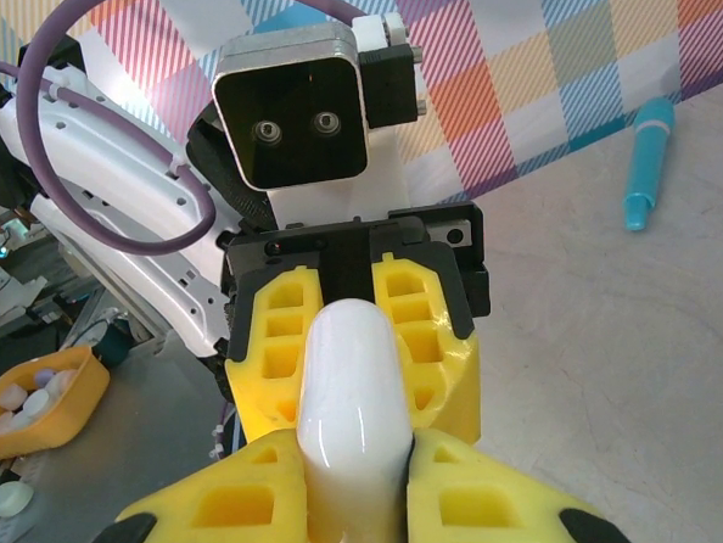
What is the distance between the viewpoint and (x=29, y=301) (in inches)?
46.78

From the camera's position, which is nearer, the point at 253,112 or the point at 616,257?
the point at 253,112

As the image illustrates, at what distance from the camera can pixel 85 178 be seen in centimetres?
32.9

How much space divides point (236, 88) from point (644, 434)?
0.393 metres

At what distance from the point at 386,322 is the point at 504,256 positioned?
527 millimetres

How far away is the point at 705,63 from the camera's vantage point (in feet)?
2.363

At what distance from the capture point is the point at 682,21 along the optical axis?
2.237 feet

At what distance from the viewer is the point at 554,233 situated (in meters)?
0.589

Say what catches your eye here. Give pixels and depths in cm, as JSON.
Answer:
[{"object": "orange tray", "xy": [67, 393], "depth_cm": 67.7}]

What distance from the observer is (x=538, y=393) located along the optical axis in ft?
1.431

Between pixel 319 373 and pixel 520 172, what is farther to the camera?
pixel 520 172

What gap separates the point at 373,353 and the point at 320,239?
0.084 meters

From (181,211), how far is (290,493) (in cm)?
27.7

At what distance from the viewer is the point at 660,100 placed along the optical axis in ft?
2.069

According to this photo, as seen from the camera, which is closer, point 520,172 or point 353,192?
point 353,192

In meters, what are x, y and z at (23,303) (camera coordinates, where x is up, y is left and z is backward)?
(-0.082, 0.864, -1.188)

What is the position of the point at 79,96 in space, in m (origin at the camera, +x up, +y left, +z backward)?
(0.115, 0.185, -0.309)

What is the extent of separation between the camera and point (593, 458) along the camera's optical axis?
1.228 feet
